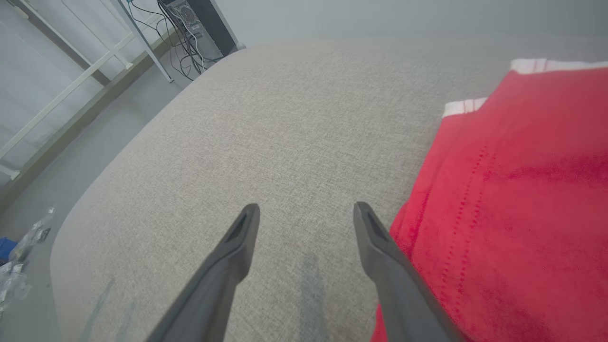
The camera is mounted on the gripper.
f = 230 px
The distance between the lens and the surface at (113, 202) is 29.8 centimeters.
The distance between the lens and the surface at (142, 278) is 19.6 centimeters.
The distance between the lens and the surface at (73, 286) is 23.4 centimeters.
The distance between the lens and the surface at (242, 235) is 8.8 centimeters.
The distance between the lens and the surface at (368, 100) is 19.9 centimeters.
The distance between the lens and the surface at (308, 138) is 20.2 centimeters.
